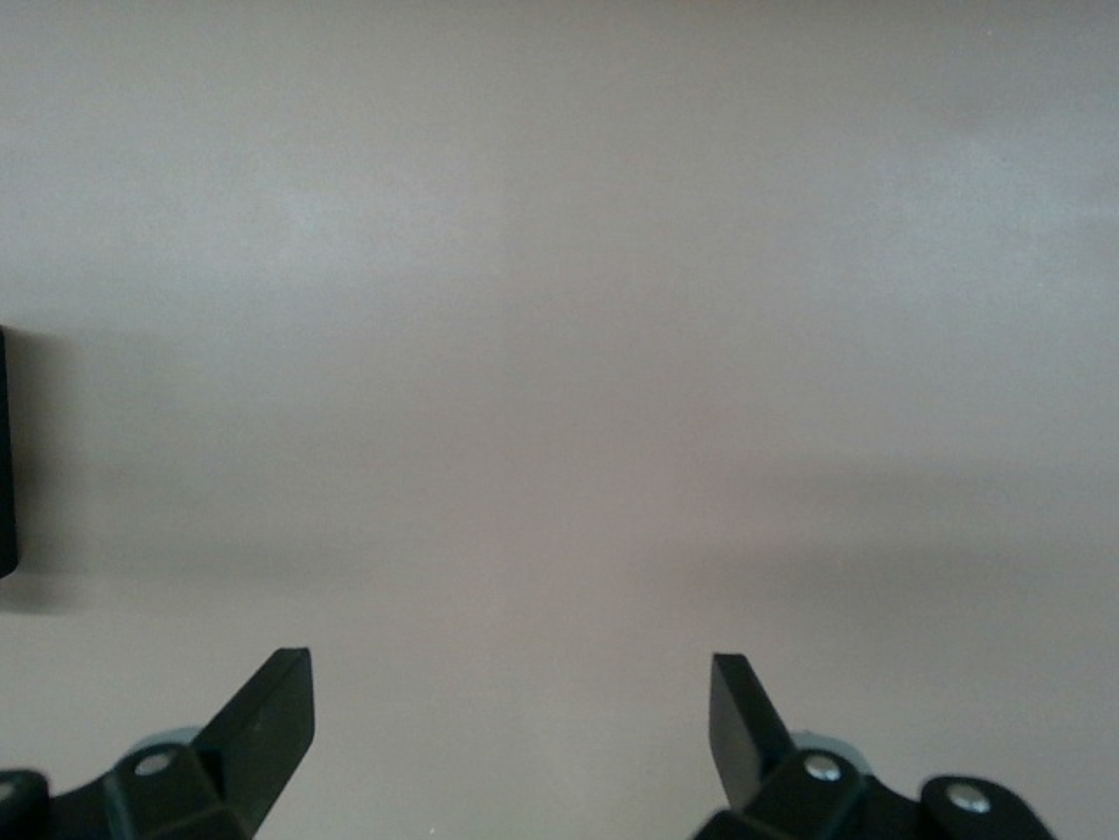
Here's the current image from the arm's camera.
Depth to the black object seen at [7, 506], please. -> 57.5 cm.
